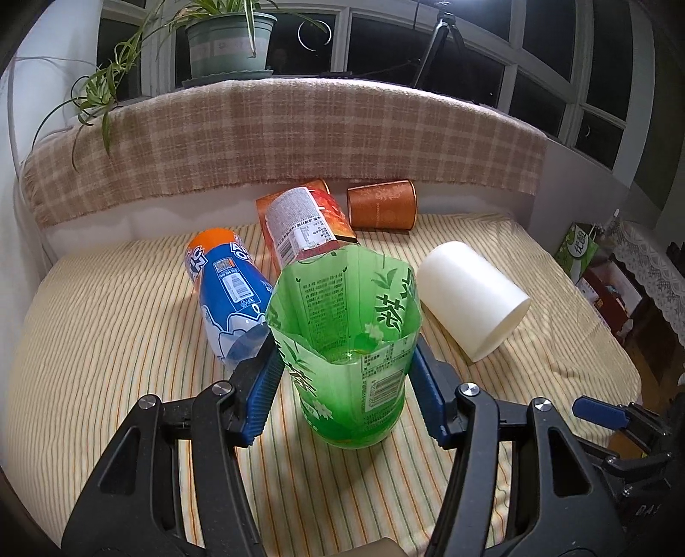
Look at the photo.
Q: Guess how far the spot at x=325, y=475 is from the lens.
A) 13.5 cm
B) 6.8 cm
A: A
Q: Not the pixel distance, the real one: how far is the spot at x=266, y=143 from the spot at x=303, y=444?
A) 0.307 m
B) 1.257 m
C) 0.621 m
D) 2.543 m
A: A
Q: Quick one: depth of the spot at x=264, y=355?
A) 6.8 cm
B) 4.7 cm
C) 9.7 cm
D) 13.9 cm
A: C
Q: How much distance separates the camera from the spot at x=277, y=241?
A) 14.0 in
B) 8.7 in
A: B
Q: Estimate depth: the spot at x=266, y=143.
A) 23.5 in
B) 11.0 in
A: B
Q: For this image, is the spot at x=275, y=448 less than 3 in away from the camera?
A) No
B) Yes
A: A
